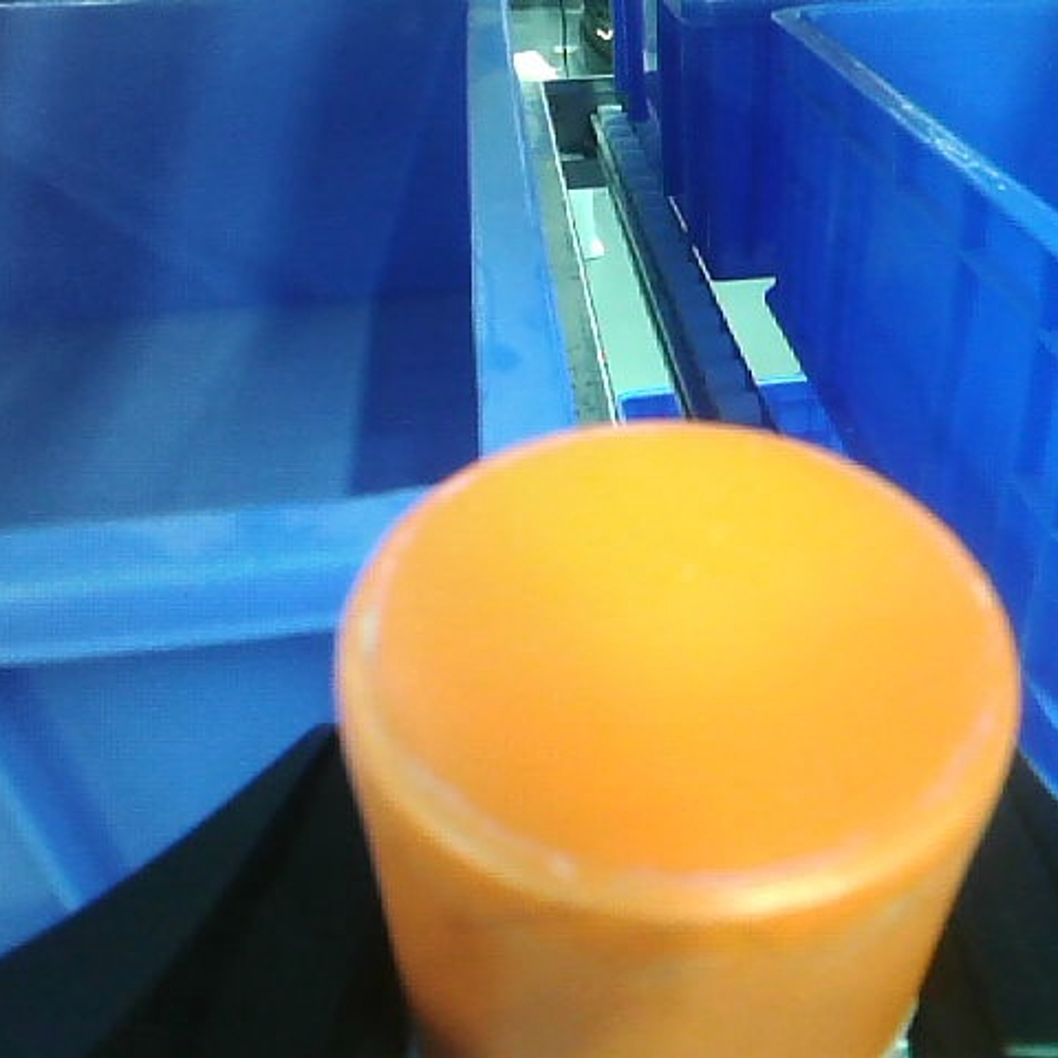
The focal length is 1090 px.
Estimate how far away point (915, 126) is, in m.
0.404
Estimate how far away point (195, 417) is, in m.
0.533
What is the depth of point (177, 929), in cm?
7.0
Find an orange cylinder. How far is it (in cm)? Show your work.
Location: (675, 708)
Edge pixels: (342, 739), (1015, 739)
Size in the image = 1015 - 342 = 673 px
Real size ≈ 4.5 cm
Depth = focal length × real size / size in the image = 1090 × 4.5 / 673 = 7.3 cm
